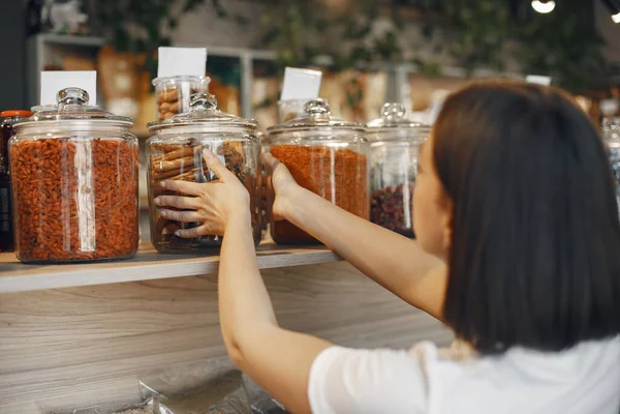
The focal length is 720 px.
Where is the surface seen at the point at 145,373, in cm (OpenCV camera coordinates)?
(-30, 31, 133)

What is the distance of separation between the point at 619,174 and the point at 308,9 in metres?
2.82

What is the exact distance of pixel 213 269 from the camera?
1067 millimetres

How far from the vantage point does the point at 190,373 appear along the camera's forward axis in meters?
1.36

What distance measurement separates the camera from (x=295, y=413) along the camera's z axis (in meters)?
0.92

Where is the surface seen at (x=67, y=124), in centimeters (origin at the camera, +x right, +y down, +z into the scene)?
(-35, -12, 103)

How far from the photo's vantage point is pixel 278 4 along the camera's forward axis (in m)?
4.14

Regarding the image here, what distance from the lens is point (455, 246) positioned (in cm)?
88

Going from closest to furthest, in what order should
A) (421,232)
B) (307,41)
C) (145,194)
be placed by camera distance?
(421,232) → (145,194) → (307,41)

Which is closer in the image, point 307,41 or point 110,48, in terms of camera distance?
point 110,48

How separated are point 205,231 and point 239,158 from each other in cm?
14

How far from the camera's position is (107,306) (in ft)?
4.18

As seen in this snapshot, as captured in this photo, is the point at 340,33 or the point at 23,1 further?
the point at 340,33

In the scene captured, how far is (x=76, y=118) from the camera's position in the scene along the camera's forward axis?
3.42 feet

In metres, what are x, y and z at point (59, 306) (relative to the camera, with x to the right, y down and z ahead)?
(-0.43, 0.17, 1.22)

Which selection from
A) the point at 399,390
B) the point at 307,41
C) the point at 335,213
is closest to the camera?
the point at 399,390

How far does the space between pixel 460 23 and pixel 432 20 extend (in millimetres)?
185

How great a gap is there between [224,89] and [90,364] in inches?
96.8

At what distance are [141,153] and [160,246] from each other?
8.44 feet

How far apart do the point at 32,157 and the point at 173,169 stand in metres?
0.21

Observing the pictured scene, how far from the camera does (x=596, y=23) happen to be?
16.9 ft

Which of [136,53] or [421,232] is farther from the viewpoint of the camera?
[136,53]

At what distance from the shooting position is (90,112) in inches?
41.5
